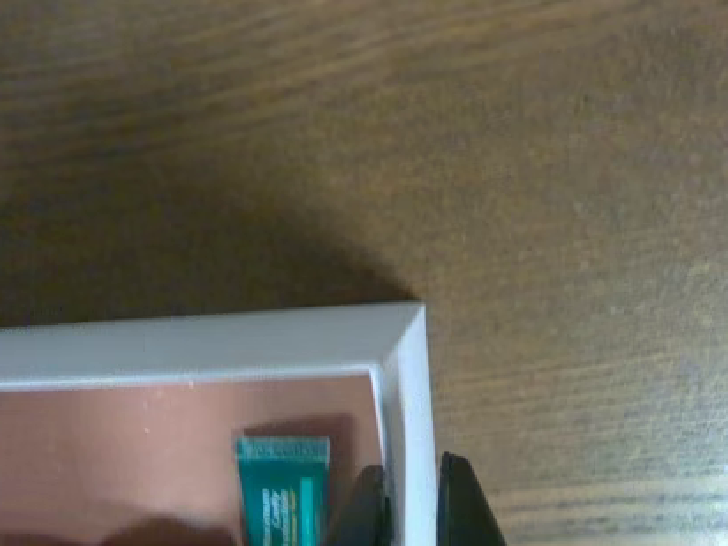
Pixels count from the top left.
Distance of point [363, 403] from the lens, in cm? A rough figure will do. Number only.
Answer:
19
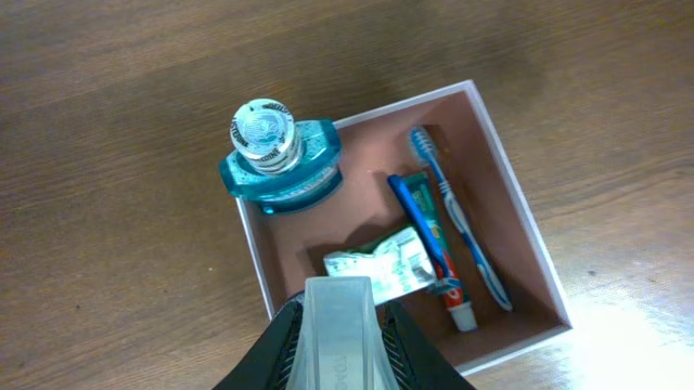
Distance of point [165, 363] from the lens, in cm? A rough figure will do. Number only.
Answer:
32
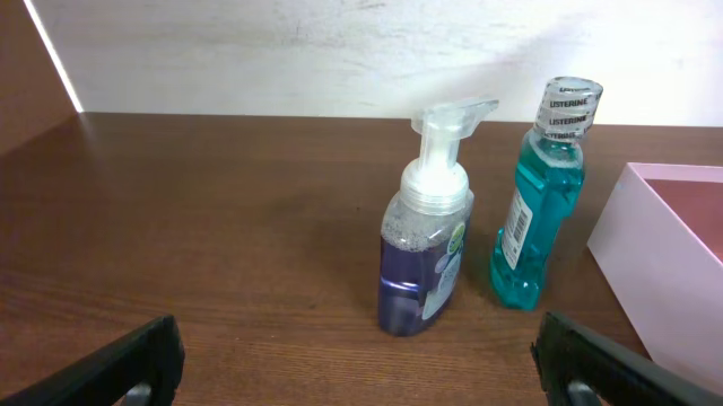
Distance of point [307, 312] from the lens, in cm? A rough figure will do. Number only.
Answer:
30
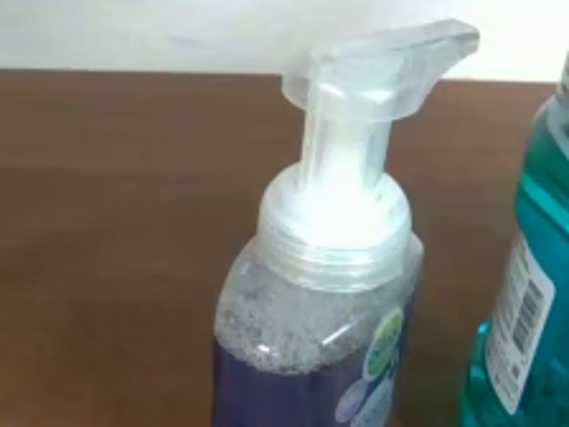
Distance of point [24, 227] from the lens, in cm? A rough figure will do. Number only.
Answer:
43
